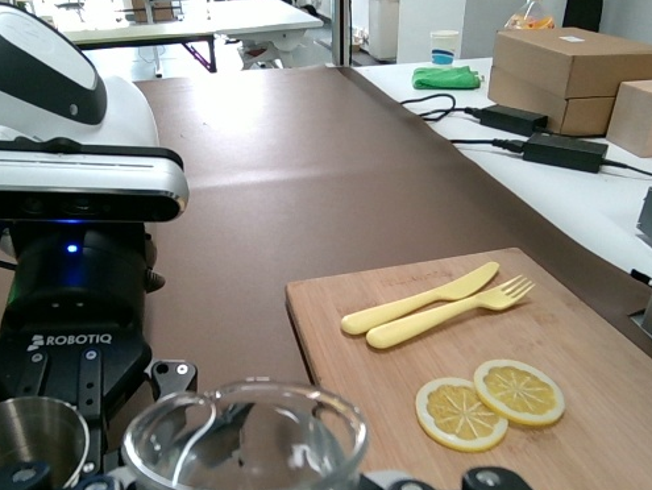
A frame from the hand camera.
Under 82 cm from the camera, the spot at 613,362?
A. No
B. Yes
B.
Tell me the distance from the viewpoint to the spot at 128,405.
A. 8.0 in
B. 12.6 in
B.
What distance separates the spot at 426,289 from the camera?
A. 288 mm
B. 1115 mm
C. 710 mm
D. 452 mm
D.
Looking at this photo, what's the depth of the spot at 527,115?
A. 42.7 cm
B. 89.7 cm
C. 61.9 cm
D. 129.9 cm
B.
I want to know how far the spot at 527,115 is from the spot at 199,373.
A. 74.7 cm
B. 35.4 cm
A.
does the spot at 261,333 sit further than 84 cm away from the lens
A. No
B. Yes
A.
